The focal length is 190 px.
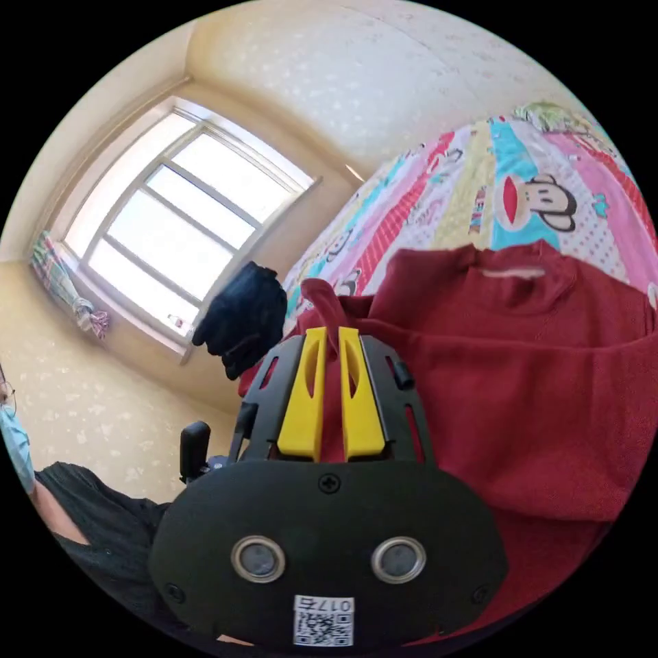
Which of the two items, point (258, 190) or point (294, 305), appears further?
point (258, 190)

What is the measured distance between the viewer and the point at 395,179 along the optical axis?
735 mm

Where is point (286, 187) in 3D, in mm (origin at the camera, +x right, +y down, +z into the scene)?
(-408, -1413, 1494)

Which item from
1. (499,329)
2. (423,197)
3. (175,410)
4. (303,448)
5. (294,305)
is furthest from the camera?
(175,410)

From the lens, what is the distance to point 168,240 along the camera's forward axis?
1.195 meters

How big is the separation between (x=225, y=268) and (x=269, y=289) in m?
0.995

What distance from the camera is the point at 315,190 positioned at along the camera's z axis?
143.3 centimetres

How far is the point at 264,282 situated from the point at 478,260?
0.741 metres

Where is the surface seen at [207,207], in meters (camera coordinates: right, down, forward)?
(-1.074, -1.128, 1.271)

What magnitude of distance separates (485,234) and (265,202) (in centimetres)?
185.7

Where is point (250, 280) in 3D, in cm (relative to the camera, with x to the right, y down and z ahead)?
(-30.6, -21.3, 69.7)

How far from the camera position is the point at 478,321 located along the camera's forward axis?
18.9 centimetres

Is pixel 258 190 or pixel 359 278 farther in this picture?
pixel 258 190

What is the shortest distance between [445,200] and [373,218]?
1.010 ft

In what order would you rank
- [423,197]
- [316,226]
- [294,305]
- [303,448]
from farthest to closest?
1. [316,226]
2. [294,305]
3. [423,197]
4. [303,448]

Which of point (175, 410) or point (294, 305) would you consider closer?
point (294, 305)

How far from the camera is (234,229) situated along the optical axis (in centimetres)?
143.8

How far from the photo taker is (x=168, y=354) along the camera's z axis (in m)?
1.239

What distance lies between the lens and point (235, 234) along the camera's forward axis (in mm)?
1453

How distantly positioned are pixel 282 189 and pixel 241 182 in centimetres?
40.5

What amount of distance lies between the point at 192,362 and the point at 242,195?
1.565m

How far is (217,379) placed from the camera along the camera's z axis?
1540 millimetres

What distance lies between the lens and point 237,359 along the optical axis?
2.197ft
